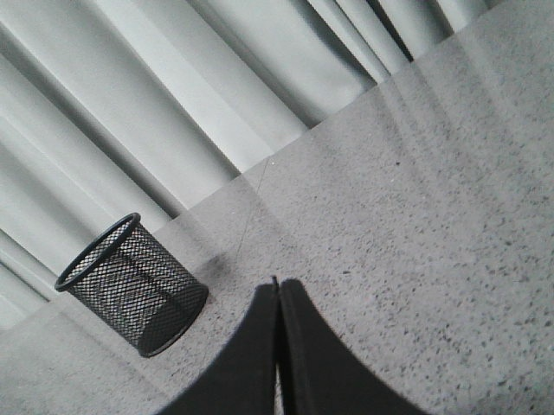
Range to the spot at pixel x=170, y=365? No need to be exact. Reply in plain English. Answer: Its depth is about 334 mm.
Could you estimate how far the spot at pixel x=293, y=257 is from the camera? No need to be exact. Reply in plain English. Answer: That's 344 mm.
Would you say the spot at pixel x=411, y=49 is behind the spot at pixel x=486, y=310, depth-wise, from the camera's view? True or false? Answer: True.
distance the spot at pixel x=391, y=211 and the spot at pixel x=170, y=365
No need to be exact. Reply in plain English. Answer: Estimated: 208 mm.
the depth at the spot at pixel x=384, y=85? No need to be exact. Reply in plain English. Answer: Depth: 548 mm.
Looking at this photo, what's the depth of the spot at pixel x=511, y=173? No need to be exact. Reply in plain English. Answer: Roughly 252 mm.
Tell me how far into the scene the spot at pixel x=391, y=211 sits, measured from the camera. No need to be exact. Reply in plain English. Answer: Looks like 301 mm.
